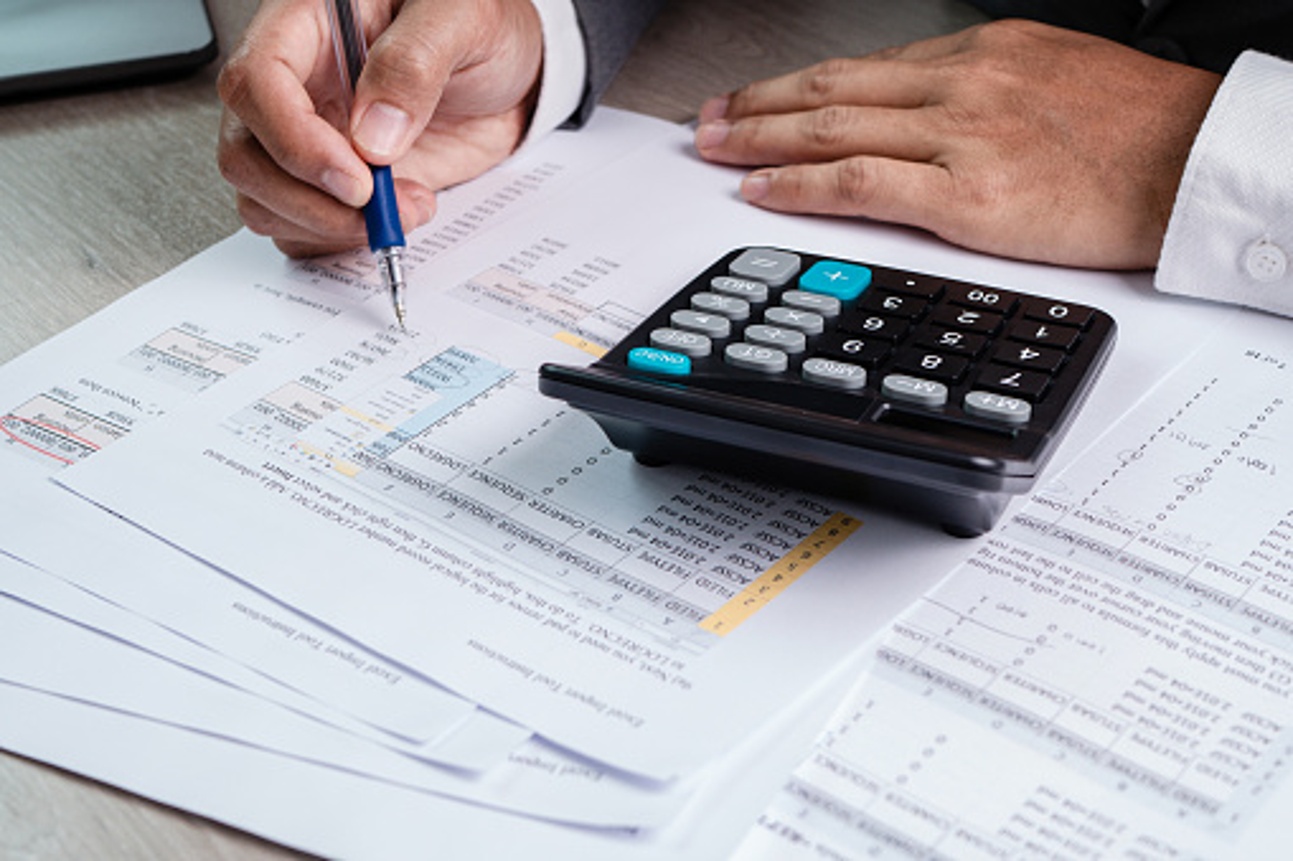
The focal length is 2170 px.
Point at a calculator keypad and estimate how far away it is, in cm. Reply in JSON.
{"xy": [875, 336], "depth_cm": 58.9}
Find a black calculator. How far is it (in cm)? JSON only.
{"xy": [849, 384], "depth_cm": 56.6}
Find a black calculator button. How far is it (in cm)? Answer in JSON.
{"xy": [854, 349], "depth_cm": 58.2}
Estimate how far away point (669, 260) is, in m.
0.701
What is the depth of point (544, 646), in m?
0.538
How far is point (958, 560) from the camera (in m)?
0.562
